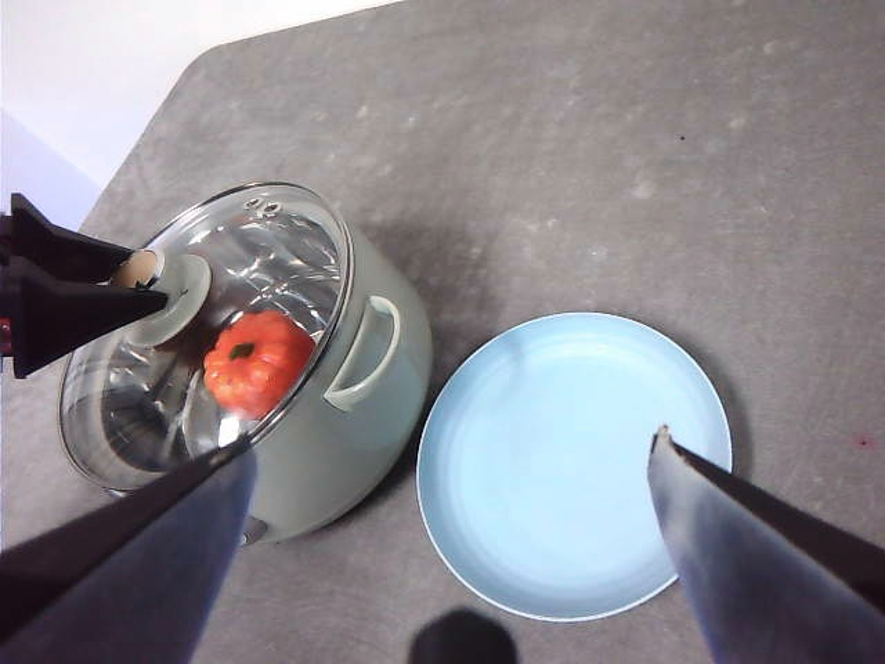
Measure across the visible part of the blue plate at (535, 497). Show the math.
Real size ≈ 19.7 cm
Edges: (499, 604), (638, 323)
Size in pixels = √((638 − 499)² + (604 − 323)²) = 313 px
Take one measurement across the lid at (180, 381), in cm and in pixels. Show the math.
Real size ≈ 23.0 cm
Edges: (121, 489), (290, 186)
Size in pixels = √((290 − 121)² + (489 − 186)²) = 347 px
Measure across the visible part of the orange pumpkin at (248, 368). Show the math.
Real size ≈ 7.5 cm
Edges: (221, 404), (288, 318)
Size in pixels = √((288 − 221)² + (404 − 318)²) = 109 px
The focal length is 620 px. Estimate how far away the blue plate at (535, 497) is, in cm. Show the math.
Depth = focal length × real size ÷ size in pixels = 620 × 19.7 ÷ 313 = 39.0 cm
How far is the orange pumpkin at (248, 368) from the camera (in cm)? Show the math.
Depth = focal length × real size ÷ size in pixels = 620 × 7.5 ÷ 109 = 42.7 cm
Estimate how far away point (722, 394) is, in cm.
39.2
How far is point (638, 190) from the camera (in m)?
0.497
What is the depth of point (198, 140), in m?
0.852
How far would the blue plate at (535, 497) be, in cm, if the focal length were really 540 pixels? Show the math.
Depth = focal length × real size ÷ size in pixels = 540 × 19.7 ÷ 313 = 34.0 cm
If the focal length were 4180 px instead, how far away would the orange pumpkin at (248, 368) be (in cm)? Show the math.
Depth = focal length × real size ÷ size in pixels = 4180 × 7.5 ÷ 109 = 287.6 cm
